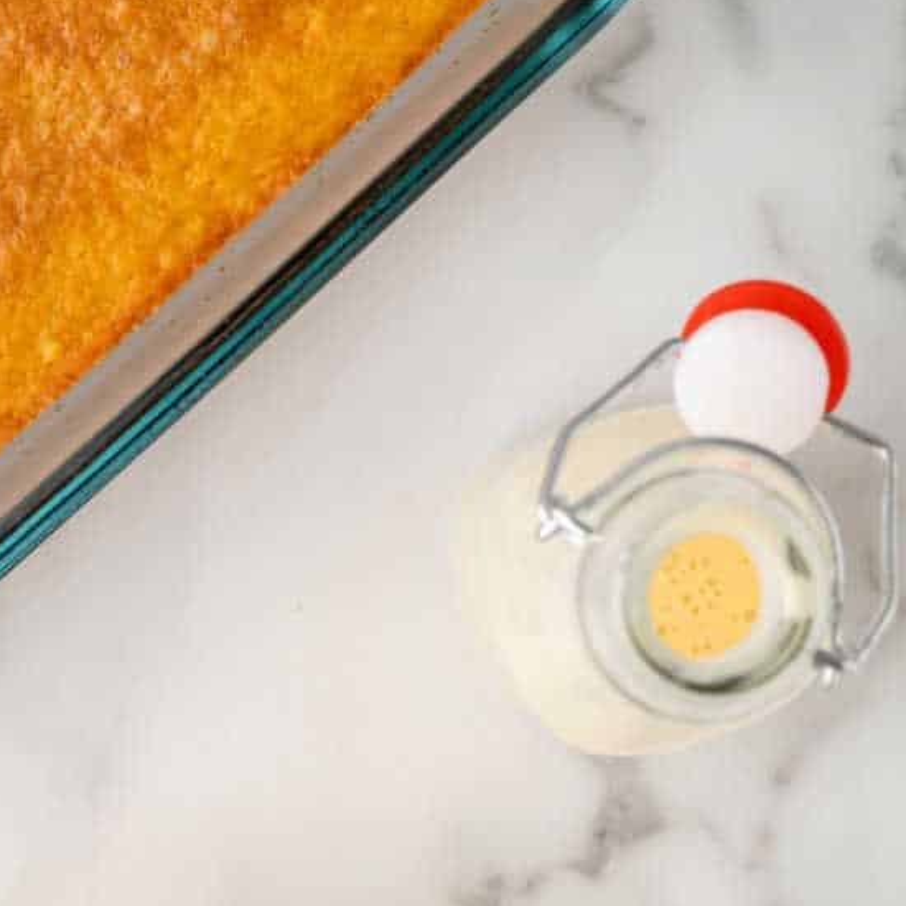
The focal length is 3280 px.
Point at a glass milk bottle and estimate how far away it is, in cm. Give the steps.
Pixel: (682, 536)
Endpoints: (557, 732), (831, 317)
Size in pixels = sqrt((831 - 557)**2 + (732 - 317)**2) = 497 px
True size ~ 8.4 cm
Distance from the camera = focal length * true size / size in pixels = 3280 * 8.4 / 497 = 55.4 cm
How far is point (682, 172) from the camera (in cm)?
59.6
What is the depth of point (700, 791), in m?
0.600
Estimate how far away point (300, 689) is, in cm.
59.9
